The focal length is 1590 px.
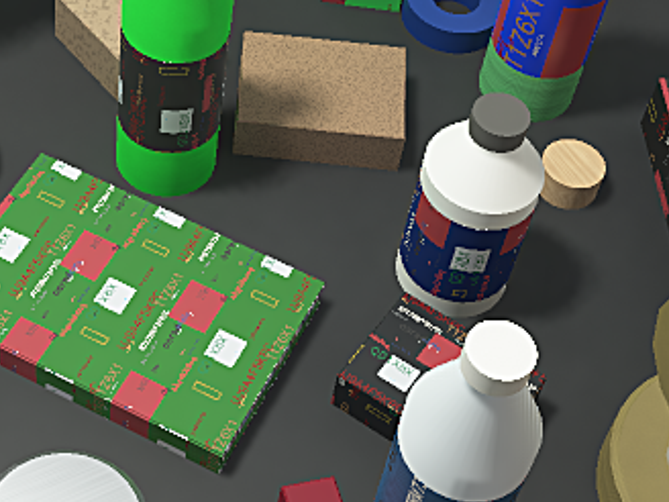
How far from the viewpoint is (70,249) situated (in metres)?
0.879

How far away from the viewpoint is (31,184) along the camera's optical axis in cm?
90.3

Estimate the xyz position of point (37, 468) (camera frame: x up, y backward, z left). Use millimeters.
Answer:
(-107, -778, 146)

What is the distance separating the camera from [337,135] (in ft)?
3.101

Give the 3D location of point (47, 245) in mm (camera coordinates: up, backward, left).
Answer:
(3, -878, 160)

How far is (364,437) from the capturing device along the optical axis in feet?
2.806

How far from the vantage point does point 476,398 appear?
680 millimetres

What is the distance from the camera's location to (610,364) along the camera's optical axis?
2.972ft

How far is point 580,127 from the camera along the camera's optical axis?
101.2cm

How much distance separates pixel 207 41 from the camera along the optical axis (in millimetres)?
839

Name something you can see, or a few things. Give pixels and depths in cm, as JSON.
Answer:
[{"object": "cylinder", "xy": [572, 174], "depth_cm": 95.9}, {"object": "book", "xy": [125, 309], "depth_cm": 86.0}]
